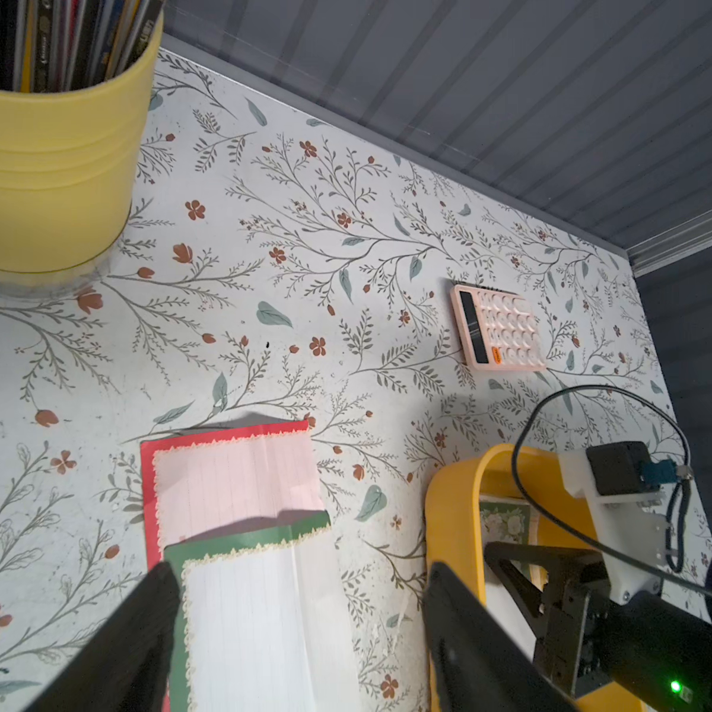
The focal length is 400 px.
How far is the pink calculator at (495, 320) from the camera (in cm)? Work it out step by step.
True size ~ 8.5 cm
Edge pixels: (488, 288), (507, 370)
Apparent size = sqrt((507 - 488)**2 + (370 - 288)**2) = 84 px
Depth = focal length * true size / apparent size = 400 * 8.5 / 84 = 40.5 cm
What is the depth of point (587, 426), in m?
0.47
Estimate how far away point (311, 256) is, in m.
0.35
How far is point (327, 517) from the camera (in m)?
0.29
